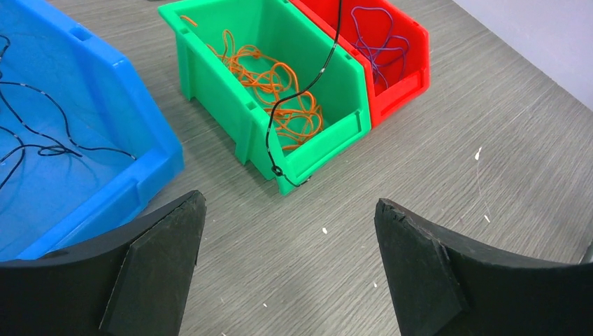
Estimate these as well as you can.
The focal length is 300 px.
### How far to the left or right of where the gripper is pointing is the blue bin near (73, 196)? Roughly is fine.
Left by 168 mm

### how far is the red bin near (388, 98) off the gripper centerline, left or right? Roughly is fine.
Right by 101 mm

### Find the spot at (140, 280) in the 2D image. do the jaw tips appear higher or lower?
Higher

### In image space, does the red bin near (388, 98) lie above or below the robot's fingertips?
Above

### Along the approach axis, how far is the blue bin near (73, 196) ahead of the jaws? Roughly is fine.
50 mm

